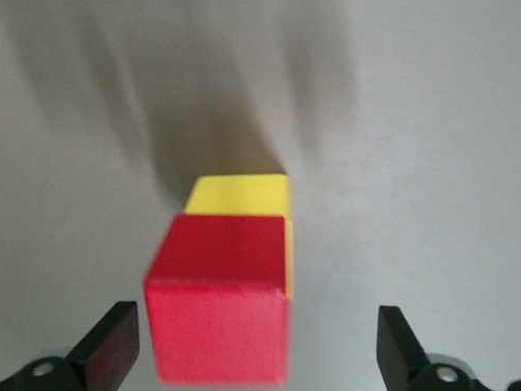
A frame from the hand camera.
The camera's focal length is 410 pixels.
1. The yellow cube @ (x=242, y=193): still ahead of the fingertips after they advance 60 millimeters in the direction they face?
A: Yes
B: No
B
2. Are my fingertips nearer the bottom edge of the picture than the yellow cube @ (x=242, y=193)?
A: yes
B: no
A
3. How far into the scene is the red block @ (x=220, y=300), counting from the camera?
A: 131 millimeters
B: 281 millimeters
A
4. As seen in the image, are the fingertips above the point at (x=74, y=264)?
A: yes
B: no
B
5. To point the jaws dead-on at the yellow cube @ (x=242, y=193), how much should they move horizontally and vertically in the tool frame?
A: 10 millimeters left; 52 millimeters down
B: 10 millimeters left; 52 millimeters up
B
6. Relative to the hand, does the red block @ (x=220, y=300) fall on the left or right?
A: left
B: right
A
